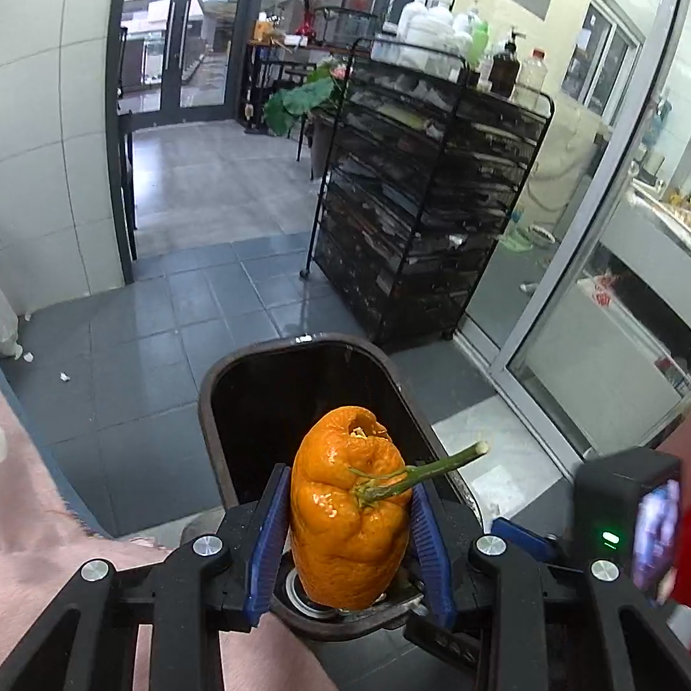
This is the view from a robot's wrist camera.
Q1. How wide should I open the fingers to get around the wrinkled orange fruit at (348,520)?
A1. Approx. 3.4 centimetres

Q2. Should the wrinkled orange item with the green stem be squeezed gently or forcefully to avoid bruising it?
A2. gently

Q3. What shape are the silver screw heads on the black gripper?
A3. round

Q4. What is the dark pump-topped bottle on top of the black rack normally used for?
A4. dispensing liquid

